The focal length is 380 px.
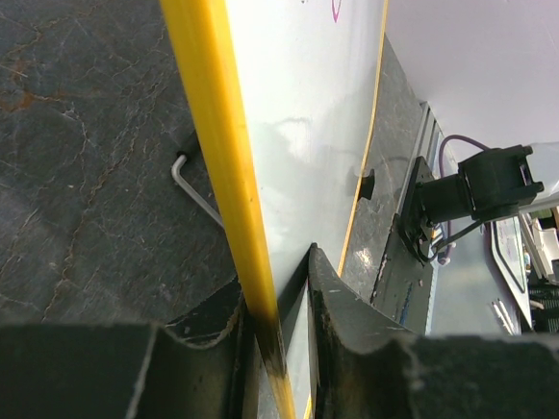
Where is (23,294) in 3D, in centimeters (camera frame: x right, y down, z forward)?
(-11.0, 3.7, 16.3)

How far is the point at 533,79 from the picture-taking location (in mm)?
659

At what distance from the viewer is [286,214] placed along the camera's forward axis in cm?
9.8

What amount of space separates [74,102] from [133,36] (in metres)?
0.07

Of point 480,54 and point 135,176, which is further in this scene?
point 480,54

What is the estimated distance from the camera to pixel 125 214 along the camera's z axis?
20.8 centimetres

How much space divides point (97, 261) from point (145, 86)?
11.5 cm

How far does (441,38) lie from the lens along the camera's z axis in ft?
2.19

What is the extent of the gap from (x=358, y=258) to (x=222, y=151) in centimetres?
34.5

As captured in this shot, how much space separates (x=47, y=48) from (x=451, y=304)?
57.7 centimetres

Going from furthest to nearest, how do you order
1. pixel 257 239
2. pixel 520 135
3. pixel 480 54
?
pixel 520 135 → pixel 480 54 → pixel 257 239

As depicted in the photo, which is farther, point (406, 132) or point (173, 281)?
point (406, 132)

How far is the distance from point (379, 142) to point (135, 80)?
362 mm

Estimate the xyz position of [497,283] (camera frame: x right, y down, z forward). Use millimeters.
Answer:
(493, 166, 831)

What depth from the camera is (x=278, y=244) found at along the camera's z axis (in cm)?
9.3

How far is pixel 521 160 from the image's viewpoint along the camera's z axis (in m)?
0.44

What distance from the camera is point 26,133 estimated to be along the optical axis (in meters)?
0.18

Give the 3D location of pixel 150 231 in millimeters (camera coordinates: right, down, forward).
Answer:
(-73, 12, 216)

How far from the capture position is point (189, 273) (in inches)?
9.00

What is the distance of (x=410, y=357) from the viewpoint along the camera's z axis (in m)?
0.03

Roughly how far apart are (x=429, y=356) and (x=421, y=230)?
51.7cm

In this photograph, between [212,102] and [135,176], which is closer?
[212,102]

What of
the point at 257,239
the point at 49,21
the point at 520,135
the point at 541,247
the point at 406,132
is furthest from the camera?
the point at 541,247
